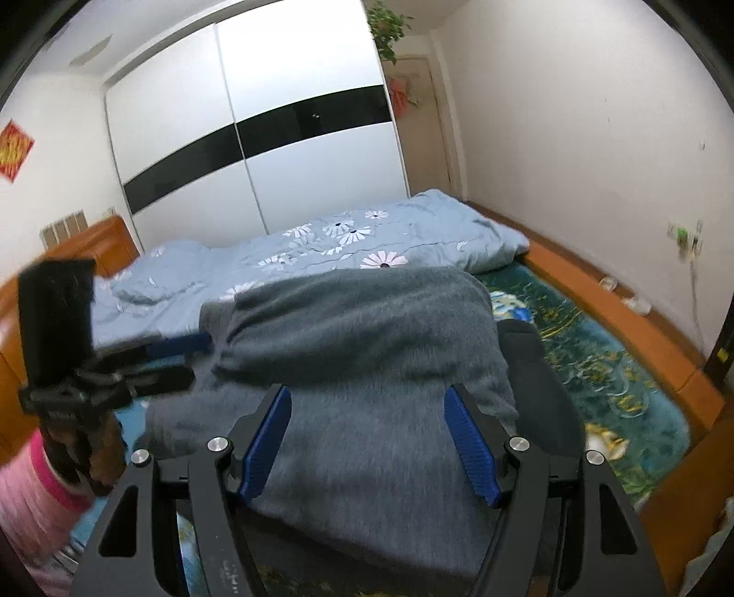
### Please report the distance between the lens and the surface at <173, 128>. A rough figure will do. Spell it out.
one hundred thirty-one centimetres

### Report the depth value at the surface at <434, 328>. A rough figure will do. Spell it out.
fifteen centimetres

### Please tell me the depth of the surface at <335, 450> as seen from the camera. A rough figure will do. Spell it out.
twelve centimetres

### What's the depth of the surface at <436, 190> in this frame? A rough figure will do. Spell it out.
one hundred fifty-three centimetres

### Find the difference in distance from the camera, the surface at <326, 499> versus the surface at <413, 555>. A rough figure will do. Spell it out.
three centimetres

